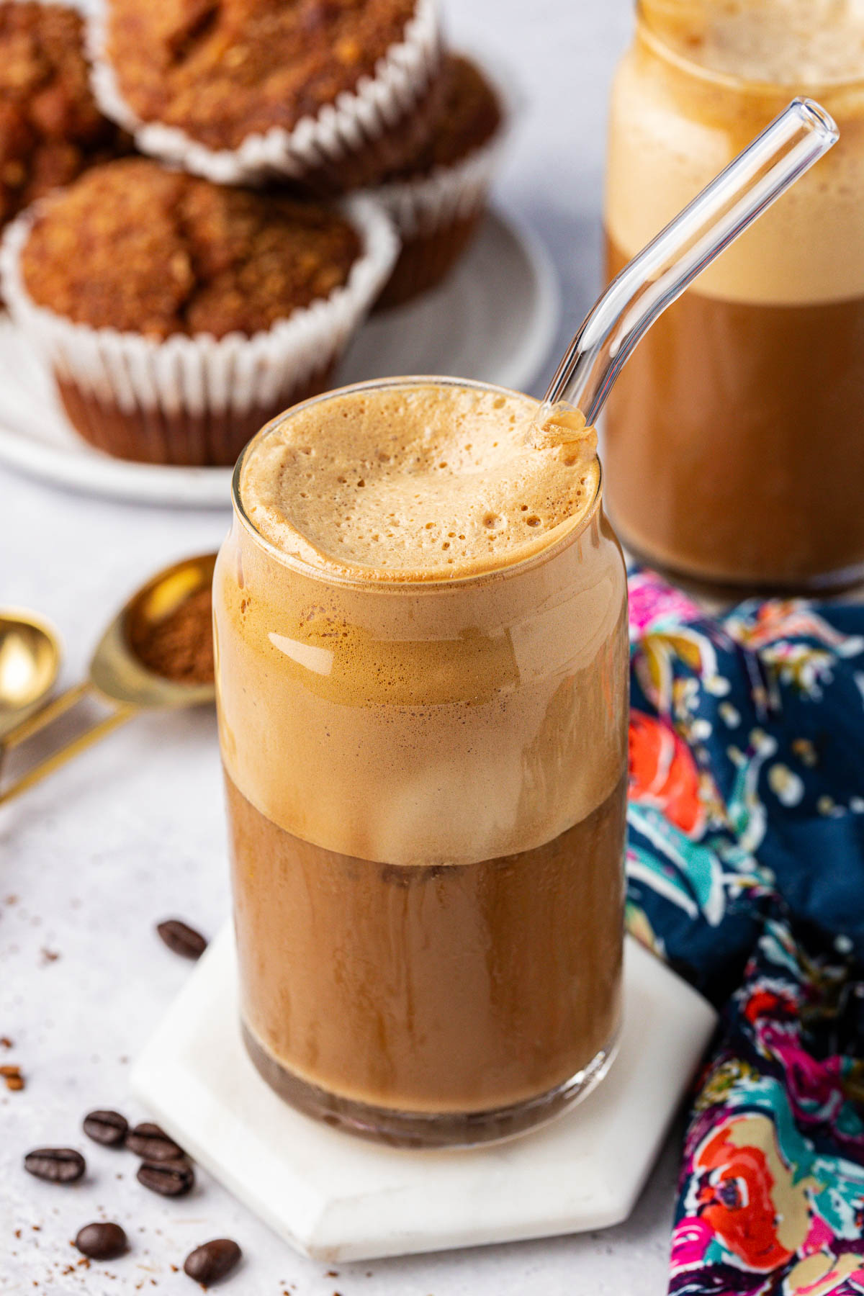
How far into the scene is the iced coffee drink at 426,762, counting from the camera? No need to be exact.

The iced coffee drink at 426,762 is at a depth of 39 centimeters.

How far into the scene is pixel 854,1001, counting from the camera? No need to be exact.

Pixel 854,1001 is at a depth of 48 centimeters.

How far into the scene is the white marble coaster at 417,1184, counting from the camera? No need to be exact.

The white marble coaster at 417,1184 is at a depth of 44 centimeters.

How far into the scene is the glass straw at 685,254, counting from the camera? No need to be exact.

The glass straw at 685,254 is at a depth of 40 centimeters.

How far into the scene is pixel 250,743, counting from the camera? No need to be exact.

Pixel 250,743 is at a depth of 41 centimeters.

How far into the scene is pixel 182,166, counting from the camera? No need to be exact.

Pixel 182,166 is at a depth of 66 centimeters.

